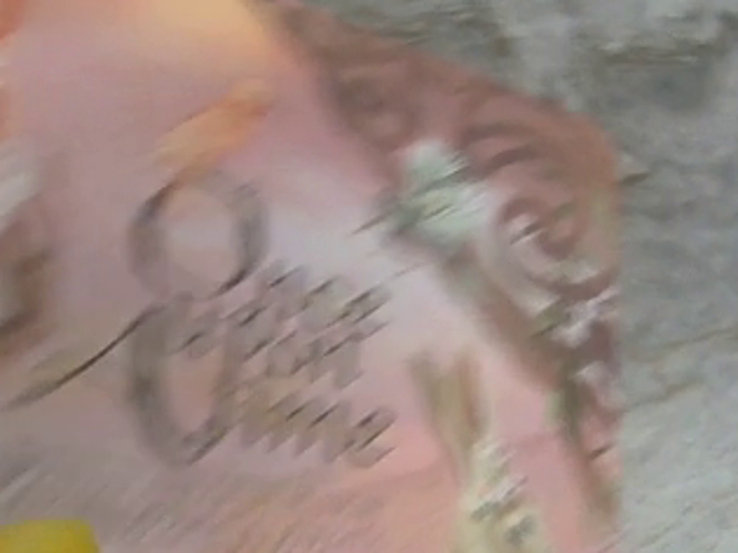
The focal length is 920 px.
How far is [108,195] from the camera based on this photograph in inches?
7.81

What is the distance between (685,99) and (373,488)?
289 millimetres

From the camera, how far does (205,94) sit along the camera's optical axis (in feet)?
0.705

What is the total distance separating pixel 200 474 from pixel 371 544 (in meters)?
0.038

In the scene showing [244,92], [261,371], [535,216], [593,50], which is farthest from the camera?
[593,50]

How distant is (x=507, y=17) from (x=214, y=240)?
22.6cm

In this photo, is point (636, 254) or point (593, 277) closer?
point (593, 277)

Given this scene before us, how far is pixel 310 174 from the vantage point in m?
0.218

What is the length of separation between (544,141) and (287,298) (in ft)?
0.296

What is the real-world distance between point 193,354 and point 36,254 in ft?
0.117

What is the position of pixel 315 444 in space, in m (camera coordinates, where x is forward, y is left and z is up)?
(0.197, 0.011, -0.035)

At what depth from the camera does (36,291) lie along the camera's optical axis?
0.187 meters

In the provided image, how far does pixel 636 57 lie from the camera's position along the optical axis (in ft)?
1.341

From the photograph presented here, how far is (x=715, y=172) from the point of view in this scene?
403 mm

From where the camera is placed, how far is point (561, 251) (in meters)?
0.240

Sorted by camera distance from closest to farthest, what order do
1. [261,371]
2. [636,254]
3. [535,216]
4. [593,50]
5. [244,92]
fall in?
[261,371] → [244,92] → [535,216] → [636,254] → [593,50]

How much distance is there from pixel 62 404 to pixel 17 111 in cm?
6.1

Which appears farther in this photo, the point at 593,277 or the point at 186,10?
the point at 593,277

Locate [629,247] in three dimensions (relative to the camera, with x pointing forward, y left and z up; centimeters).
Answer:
(36.6, -10.6, 1.2)

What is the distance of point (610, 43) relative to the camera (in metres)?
0.404

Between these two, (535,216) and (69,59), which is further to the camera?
(535,216)

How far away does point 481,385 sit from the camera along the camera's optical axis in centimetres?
21.8

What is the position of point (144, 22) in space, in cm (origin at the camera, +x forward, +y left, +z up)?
(21.5, 5.1, 5.8)
